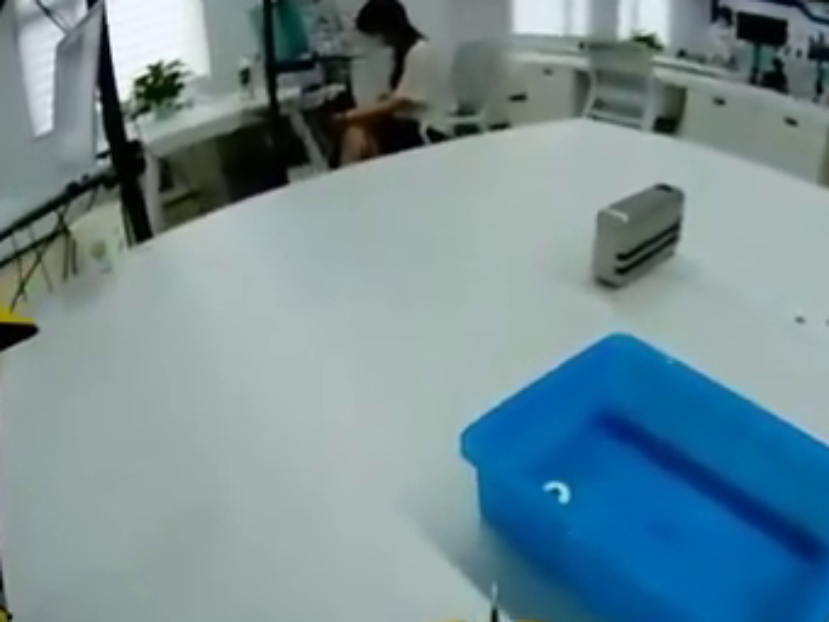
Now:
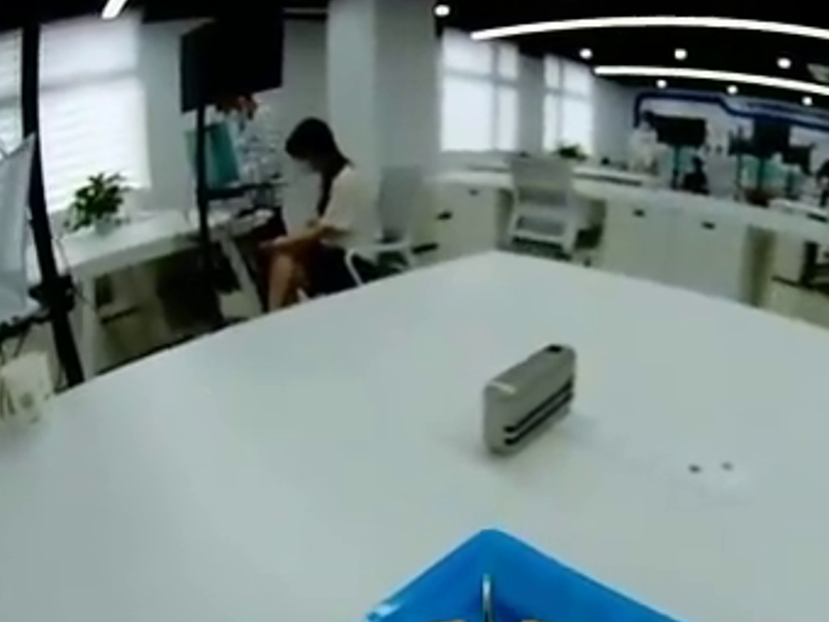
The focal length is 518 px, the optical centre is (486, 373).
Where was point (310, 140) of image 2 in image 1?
[381, 15]
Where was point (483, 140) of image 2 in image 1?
[557, 25]
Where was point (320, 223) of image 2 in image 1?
[393, 95]
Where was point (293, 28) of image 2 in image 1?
out of view
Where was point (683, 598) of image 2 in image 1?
hidden
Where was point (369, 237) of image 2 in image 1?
[444, 110]
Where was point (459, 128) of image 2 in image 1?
[532, 12]
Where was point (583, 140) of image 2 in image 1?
[660, 30]
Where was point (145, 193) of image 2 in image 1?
[205, 81]
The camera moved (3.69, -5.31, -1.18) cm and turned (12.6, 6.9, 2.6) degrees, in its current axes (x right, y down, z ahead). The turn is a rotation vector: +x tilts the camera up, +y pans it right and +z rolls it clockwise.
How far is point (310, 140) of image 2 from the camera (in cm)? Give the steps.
Match in image 1: (381, 15)
Lens distortion: too large to triangulate
Depth ≈ 192.3 cm
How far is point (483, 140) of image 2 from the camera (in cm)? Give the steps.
Match in image 1: (557, 25)
Lens distortion: too large to triangulate
Depth ≈ 549.7 cm
